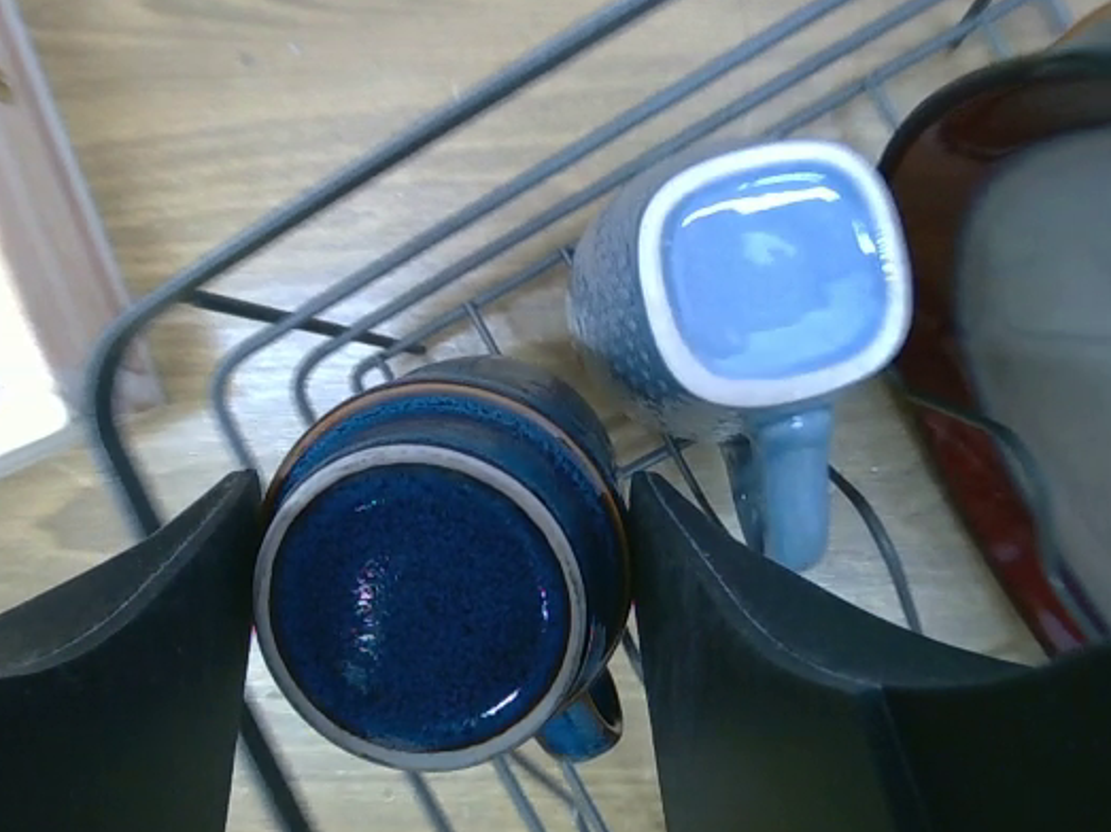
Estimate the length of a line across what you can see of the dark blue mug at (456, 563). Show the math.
Physical size: about 5.7 cm
Edge pixels: (258, 563), (627, 563)
Size in the image = 627 - 258 = 369 px
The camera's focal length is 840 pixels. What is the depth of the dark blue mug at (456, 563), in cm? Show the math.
Distance = focal length * physical size / size in the image = 840 * 5.7 / 369 = 13.0 cm
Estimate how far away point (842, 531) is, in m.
0.246
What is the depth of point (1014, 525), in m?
0.207
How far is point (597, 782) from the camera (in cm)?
26.4
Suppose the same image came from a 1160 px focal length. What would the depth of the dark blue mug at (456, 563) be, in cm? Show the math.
Distance = focal length * physical size / size in the image = 1160 * 5.7 / 369 = 17.9 cm
